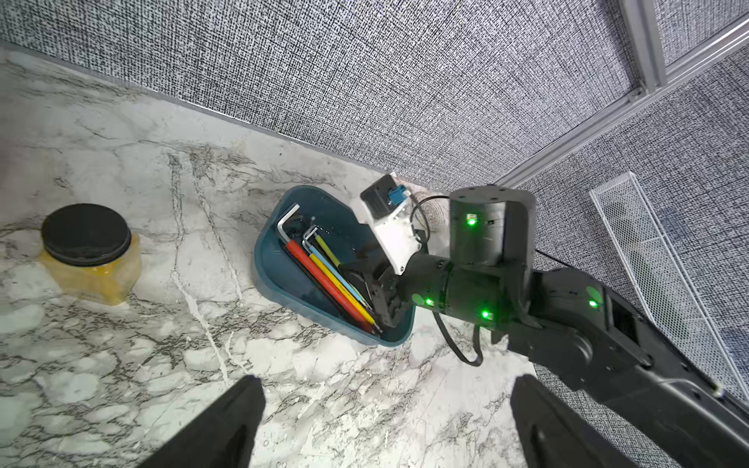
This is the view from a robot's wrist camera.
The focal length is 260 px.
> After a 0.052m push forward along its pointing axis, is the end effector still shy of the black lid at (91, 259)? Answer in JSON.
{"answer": true}
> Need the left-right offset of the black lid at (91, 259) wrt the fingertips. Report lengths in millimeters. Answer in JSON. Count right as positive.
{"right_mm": -205}
